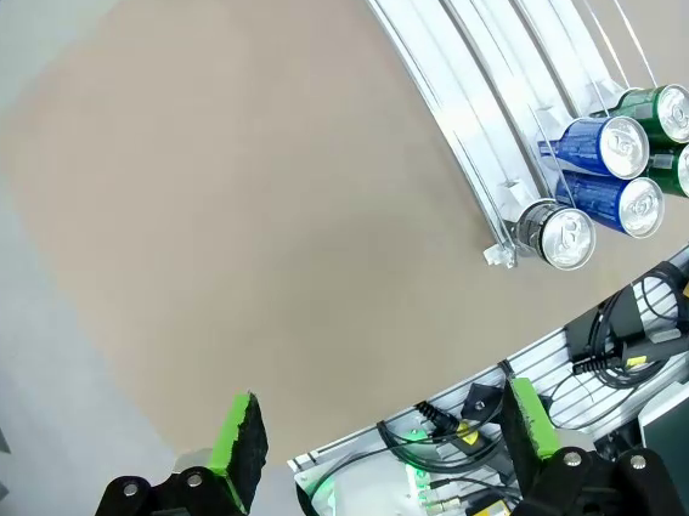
Q1. which of the spot at pixel [236, 57] and the spot at pixel [209, 395] does the camera see from farther away
A1. the spot at pixel [209, 395]

Q2. Find the depth of the spot at pixel [463, 390]. Answer in inches.
A2. approx. 26.0 inches

Q3. Are the camera and the spot at pixel [536, 345] separated by more than 53 inches?
A3. no

Q4. How far back from the lens is the spot at pixel [466, 69]? Answer in inches.
A4. approx. 16.3 inches

Q5. Give the depth of the spot at pixel [195, 27] relative to the camera. Answer in inches.
A5. approx. 16.3 inches

Q6. Say how far the spot at pixel [536, 345] is from the spot at pixel [195, 27]. Answer in inches.
A6. approx. 25.5 inches

